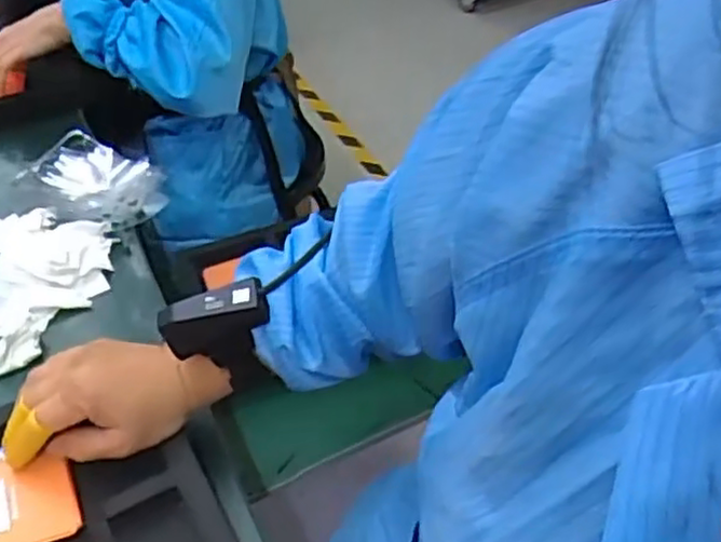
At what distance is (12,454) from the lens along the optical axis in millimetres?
514

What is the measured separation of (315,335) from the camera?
1.589ft

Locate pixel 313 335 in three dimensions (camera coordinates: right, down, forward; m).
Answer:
(-0.030, 0.041, 0.485)

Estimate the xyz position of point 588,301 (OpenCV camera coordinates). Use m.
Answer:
(0.077, 0.010, 0.257)

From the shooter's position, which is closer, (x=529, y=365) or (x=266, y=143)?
(x=529, y=365)

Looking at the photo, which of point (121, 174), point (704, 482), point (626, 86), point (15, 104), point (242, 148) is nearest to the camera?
point (704, 482)

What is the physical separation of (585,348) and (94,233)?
1.936 ft

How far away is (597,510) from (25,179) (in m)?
0.734

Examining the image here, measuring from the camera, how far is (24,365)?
0.623 metres

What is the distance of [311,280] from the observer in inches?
18.91

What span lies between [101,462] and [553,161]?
390 millimetres

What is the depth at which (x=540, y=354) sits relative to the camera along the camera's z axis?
27.0cm

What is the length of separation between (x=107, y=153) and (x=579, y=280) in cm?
68.0

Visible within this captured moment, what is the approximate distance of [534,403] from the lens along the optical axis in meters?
0.274

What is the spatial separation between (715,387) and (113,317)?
1.858ft

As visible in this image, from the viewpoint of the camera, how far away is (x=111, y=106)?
105.3 cm

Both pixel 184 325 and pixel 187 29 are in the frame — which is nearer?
pixel 184 325

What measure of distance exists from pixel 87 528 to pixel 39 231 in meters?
0.356

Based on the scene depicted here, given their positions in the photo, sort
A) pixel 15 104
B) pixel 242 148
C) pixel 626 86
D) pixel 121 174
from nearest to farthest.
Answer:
1. pixel 626 86
2. pixel 121 174
3. pixel 15 104
4. pixel 242 148

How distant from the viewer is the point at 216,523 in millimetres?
496

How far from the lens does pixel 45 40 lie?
910mm

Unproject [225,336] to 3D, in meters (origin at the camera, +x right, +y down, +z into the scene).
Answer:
(-0.088, 0.042, 0.488)

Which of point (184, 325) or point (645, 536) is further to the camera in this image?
point (184, 325)
